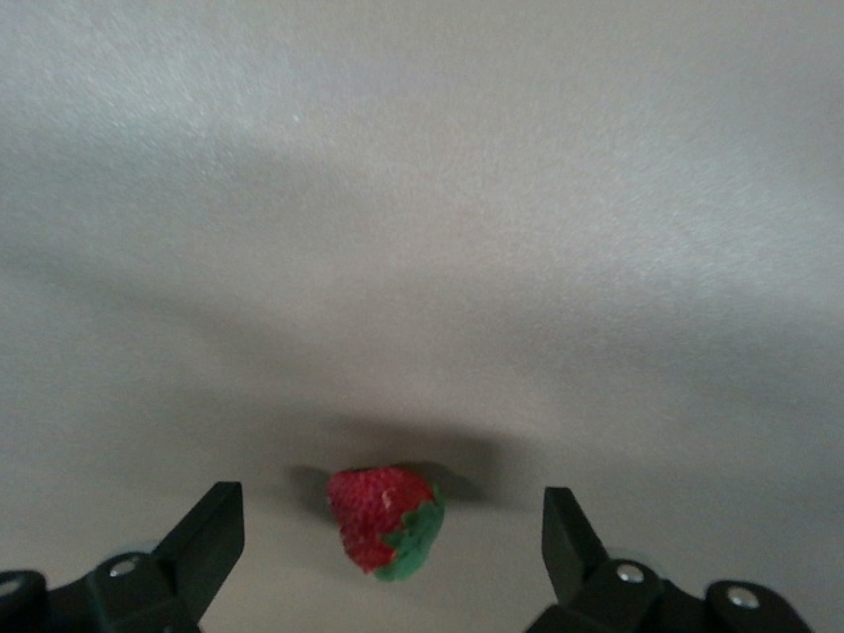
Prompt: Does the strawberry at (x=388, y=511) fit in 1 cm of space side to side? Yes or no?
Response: No.

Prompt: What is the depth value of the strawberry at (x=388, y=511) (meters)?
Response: The camera is 0.147 m from the strawberry at (x=388, y=511).

